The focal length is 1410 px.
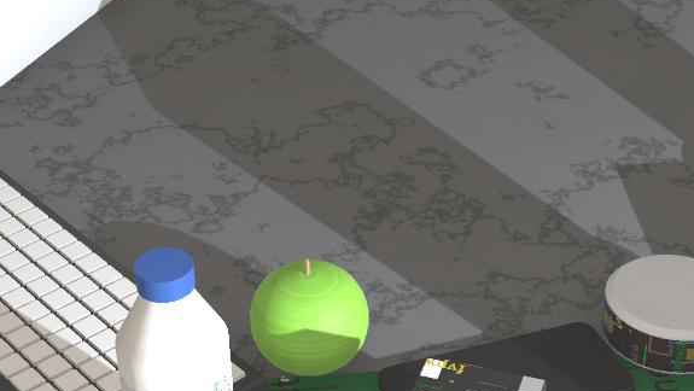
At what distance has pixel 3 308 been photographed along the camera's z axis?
909 mm

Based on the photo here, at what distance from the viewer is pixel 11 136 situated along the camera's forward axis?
112.1cm

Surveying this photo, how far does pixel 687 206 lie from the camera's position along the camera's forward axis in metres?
1.025

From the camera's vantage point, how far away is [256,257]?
98.1 centimetres

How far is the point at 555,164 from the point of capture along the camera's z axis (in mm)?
1075
